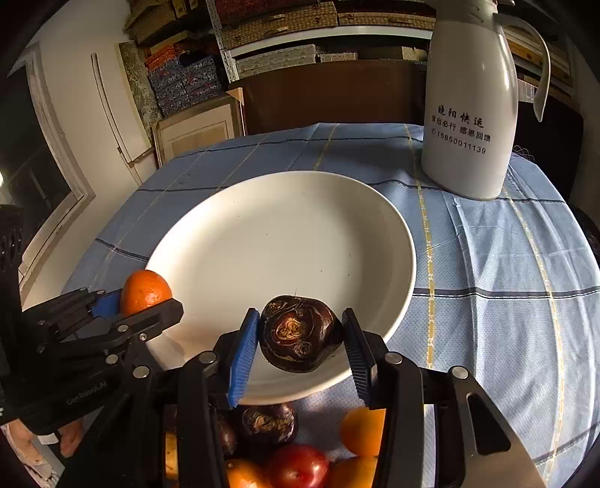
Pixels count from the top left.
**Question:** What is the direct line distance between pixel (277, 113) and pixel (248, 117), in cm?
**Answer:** ~16 cm

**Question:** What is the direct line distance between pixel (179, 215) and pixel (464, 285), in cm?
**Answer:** ~39 cm

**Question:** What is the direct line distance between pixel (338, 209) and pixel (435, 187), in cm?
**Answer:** ~15 cm

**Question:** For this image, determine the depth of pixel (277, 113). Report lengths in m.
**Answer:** ~0.94 m

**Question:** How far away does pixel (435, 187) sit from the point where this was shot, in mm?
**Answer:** ~268 mm

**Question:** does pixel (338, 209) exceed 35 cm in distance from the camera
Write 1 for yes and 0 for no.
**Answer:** 0

